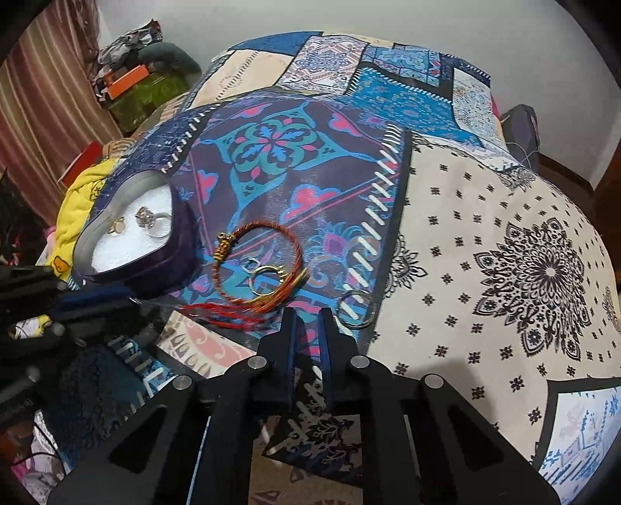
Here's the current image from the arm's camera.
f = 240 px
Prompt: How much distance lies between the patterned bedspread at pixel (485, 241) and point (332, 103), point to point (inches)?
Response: They're about 7.7 inches apart.

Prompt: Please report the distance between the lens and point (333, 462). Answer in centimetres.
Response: Point (333, 462) sits about 7.8 centimetres away.

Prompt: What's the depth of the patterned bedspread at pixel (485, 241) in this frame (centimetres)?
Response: Approximately 12.7 centimetres.

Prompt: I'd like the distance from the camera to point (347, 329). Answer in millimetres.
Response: About 122 millimetres from the camera.

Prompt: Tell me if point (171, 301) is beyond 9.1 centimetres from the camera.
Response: Yes

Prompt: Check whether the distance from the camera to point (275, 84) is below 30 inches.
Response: Yes

